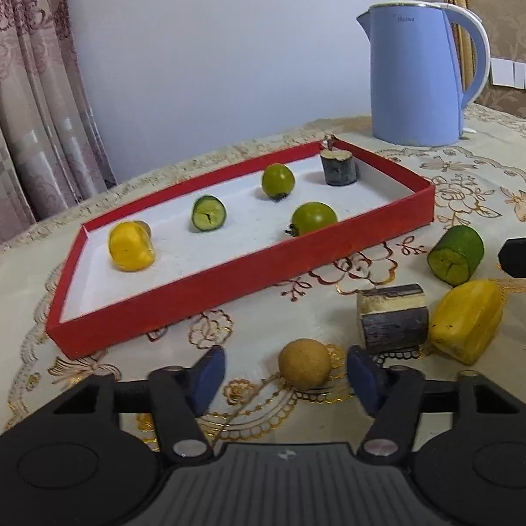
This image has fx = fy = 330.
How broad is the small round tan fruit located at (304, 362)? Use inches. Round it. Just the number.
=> 1
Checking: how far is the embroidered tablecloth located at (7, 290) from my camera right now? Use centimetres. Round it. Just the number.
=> 30
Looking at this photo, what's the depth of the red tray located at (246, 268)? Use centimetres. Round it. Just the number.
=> 21
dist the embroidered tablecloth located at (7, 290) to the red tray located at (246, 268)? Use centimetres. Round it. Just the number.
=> 35
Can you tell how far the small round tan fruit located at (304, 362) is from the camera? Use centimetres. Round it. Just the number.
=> 15
